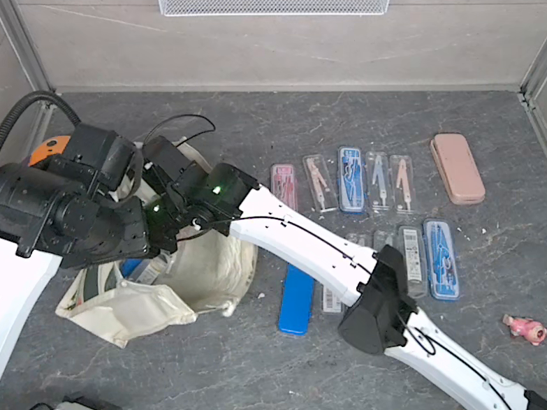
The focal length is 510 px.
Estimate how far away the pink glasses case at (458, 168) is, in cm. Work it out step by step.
Actual span ≈ 16.4 cm
Edges: (447, 133), (470, 203)
Apparent span = √((470 - 447)² + (203 - 133)²) = 74 px
Depth = focal length · actual span / apparent span = 510 · 16.4 / 74 = 113.0 cm
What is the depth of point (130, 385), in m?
0.817
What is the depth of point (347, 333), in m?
0.648
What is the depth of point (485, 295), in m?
0.909
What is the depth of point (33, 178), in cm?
43.4
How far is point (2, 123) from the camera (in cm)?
46.1
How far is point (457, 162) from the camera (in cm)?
106.6
